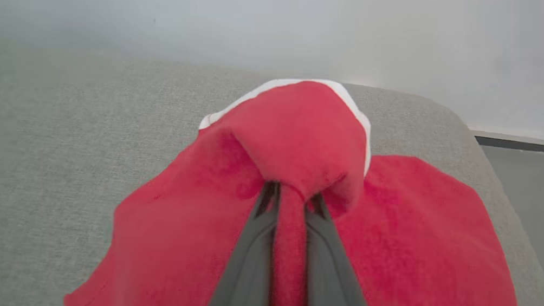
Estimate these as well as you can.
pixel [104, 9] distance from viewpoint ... 49.8 cm
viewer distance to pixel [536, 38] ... 43.4 cm
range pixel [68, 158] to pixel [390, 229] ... 25.1 cm
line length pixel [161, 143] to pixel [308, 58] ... 40.5 cm
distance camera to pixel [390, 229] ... 18.9 cm
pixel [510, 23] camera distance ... 42.1 cm
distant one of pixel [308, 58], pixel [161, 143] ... Pixel [308, 58]
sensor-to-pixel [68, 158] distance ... 21.9 cm
